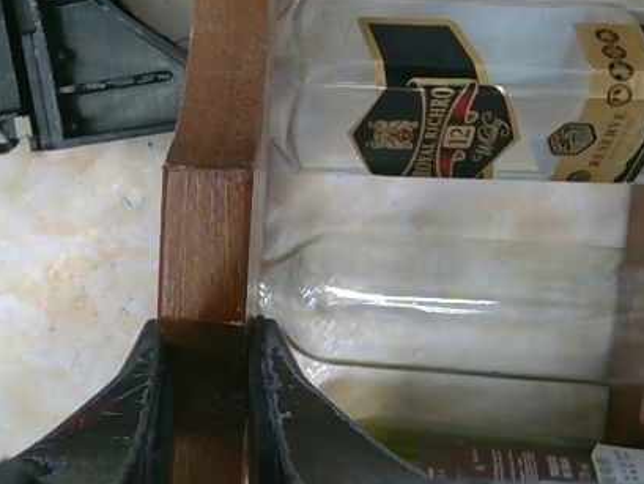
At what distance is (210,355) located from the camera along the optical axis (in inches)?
4.87

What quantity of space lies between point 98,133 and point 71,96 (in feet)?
0.062

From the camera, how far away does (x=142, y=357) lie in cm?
11.3

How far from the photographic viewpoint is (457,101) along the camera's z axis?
28.7 cm

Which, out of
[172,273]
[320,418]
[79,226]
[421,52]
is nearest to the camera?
[320,418]

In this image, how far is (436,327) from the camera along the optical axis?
0.377m

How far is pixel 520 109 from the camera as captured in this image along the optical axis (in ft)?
0.957

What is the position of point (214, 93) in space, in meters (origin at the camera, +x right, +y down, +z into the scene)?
(-0.021, -0.028, 0.129)

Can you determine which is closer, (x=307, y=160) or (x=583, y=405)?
(x=307, y=160)

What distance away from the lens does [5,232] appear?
364 mm

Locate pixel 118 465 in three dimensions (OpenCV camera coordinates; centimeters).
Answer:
(-2.2, 2.4, 7.2)

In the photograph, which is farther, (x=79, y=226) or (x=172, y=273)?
(x=79, y=226)

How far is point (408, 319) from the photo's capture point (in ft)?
1.236

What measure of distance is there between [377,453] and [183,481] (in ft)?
0.078

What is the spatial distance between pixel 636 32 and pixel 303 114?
153 millimetres

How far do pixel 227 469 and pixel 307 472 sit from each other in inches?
2.36

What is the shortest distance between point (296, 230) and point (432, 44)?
12.9cm

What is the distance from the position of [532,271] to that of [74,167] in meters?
0.254

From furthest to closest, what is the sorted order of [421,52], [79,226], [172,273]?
[79,226] > [421,52] > [172,273]

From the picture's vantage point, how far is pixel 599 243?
389 mm

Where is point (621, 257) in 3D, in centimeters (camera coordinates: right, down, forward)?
(15.7, 0.8, 38.2)

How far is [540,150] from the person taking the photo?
0.302 meters

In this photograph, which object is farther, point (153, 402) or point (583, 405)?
point (583, 405)
